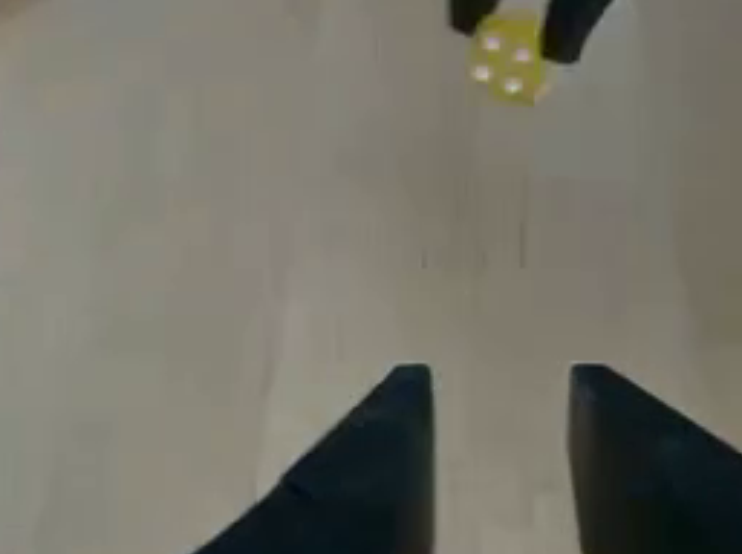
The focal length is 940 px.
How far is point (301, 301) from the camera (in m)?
0.24
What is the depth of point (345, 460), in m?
0.08
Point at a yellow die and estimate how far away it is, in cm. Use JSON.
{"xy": [512, 62], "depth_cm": 18.5}
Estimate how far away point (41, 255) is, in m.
0.26
